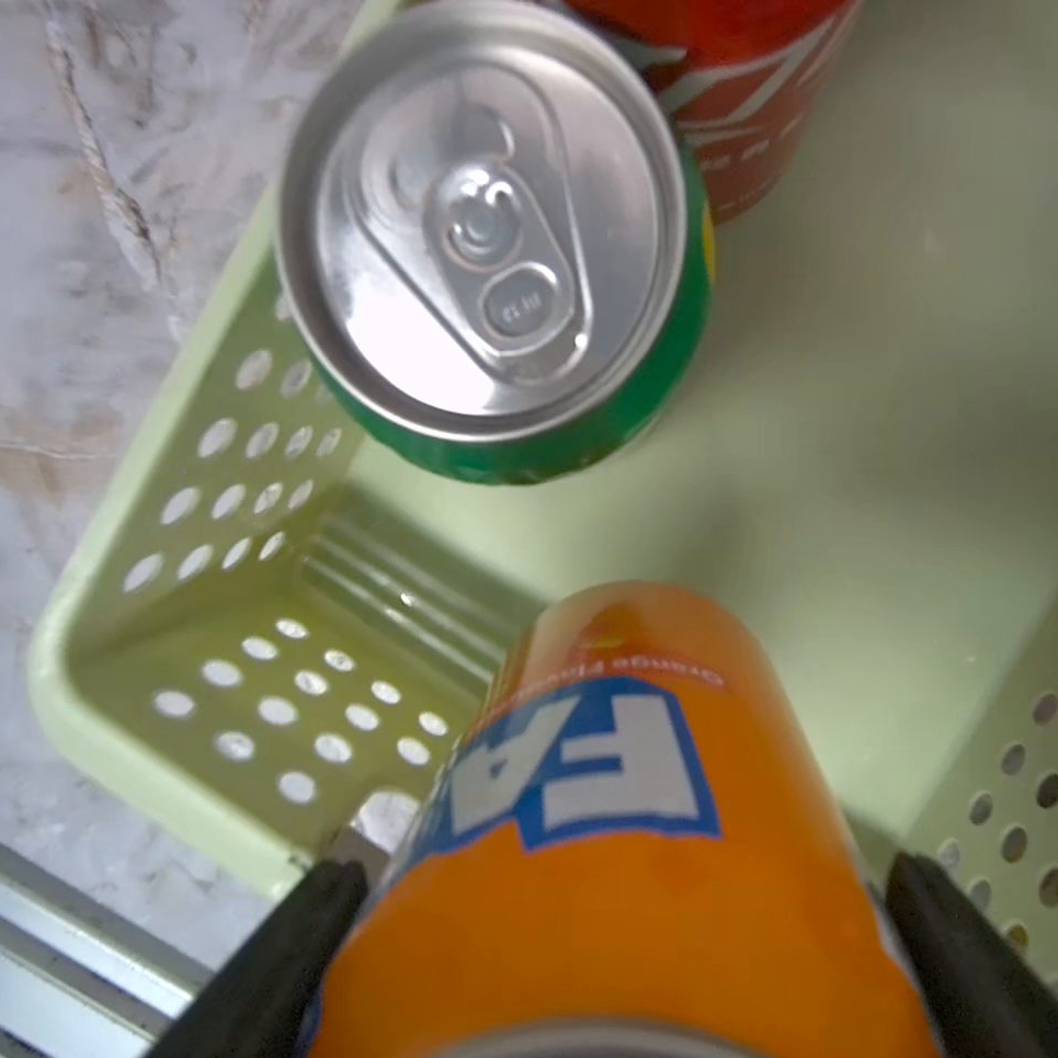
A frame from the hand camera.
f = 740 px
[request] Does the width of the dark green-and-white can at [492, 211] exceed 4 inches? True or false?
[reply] false
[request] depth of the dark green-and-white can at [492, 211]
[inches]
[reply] about 3.9 inches
